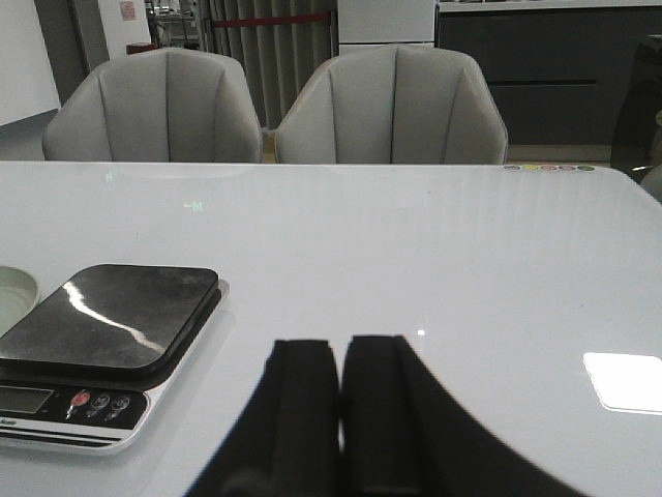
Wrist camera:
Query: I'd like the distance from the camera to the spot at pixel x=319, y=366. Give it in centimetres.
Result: Around 10.6 cm.
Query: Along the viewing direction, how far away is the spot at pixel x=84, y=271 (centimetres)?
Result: It's roughly 48.0 cm from the lens.
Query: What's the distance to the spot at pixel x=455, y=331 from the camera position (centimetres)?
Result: The camera is 44.4 cm from the spot at pixel x=455, y=331.
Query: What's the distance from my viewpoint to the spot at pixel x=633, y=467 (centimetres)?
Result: I'd estimate 31.4 cm.
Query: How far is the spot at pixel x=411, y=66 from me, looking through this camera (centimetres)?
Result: That's 112.6 cm.
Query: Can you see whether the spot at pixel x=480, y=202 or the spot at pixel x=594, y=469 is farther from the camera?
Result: The farther one is the spot at pixel x=480, y=202.
